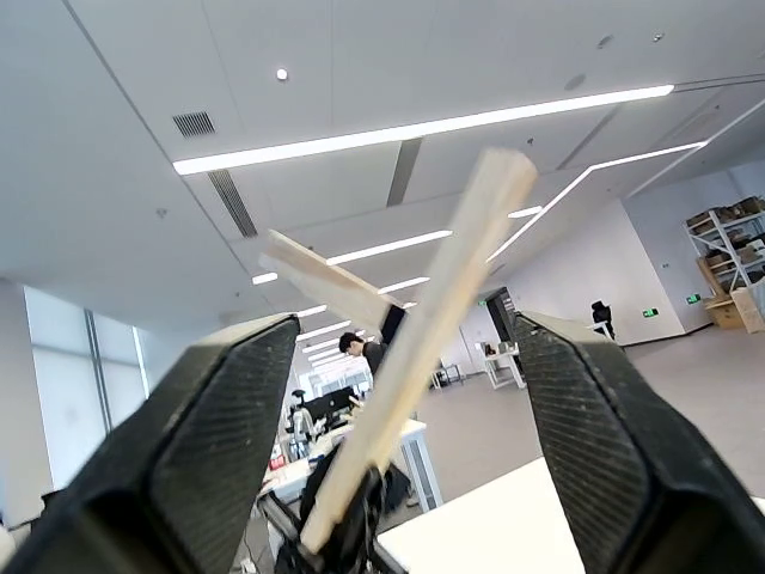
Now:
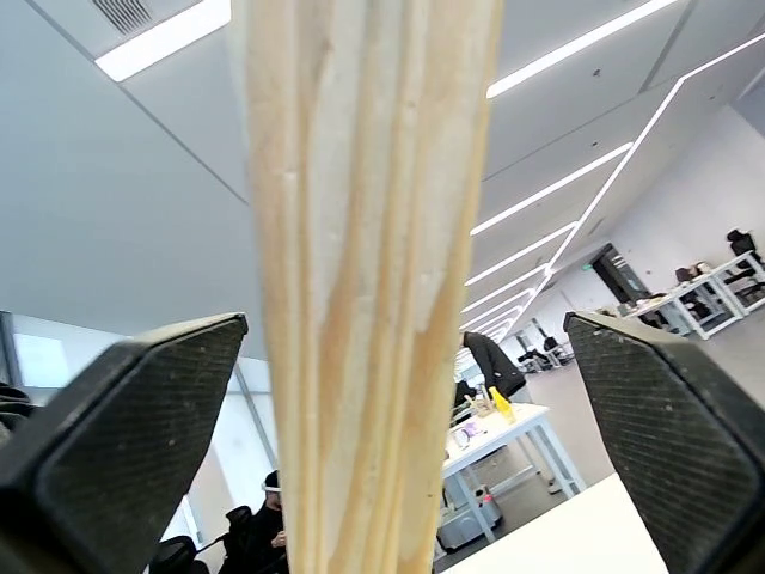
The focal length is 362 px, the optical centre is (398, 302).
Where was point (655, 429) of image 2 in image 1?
on the gripper
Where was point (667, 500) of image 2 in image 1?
on the gripper
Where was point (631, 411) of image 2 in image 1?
on the gripper
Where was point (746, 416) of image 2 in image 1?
on the gripper
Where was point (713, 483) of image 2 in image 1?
on the gripper
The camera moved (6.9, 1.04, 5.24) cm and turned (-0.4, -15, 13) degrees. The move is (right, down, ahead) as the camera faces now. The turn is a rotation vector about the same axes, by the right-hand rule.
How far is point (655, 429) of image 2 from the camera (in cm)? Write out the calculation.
In image 1: it moves with the camera, so can't triangulate
Depth ≈ 7.0 cm
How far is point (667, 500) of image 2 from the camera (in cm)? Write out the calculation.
In image 1: it moves with the camera, so can't triangulate
Depth ≈ 6.8 cm
